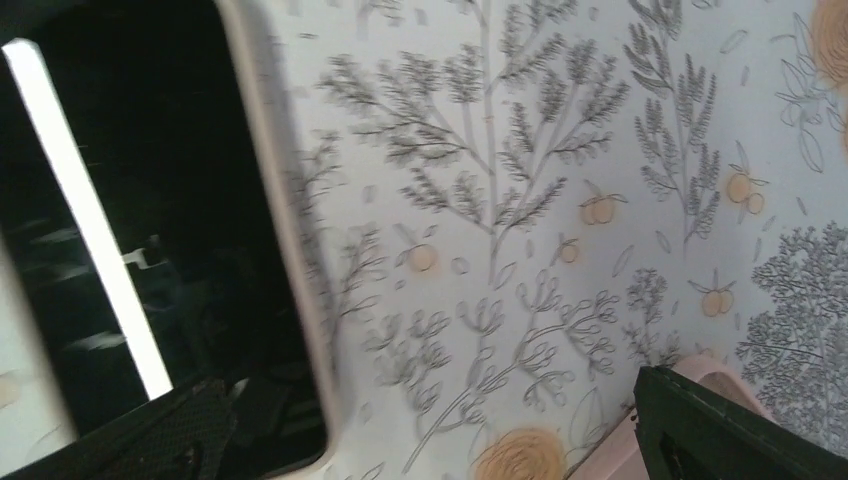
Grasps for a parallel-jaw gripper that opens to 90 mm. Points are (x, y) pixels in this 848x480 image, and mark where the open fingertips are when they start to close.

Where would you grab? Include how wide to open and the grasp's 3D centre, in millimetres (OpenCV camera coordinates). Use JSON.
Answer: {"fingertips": [[709, 404], [730, 347]], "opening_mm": 25, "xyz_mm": [120, 54, 174]}

